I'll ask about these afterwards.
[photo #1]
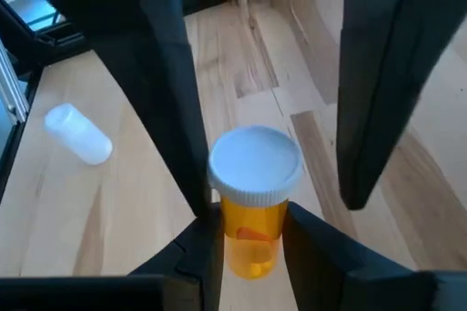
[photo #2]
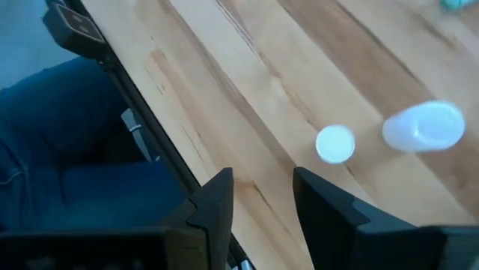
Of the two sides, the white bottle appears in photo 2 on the right.
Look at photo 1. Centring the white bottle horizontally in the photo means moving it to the right.
